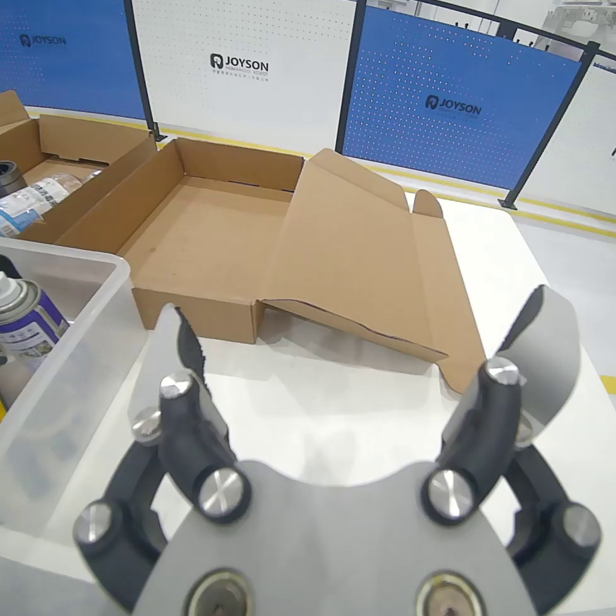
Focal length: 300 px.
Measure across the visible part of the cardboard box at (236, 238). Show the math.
Actual size ≈ 48.5 cm
Opposite edges: (92, 209), (463, 284)
Size in the image = √((463 − 92)² + (284 − 209)²) = 379 px
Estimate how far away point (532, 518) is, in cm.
6.7
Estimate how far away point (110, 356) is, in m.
0.246
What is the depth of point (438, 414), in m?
0.299
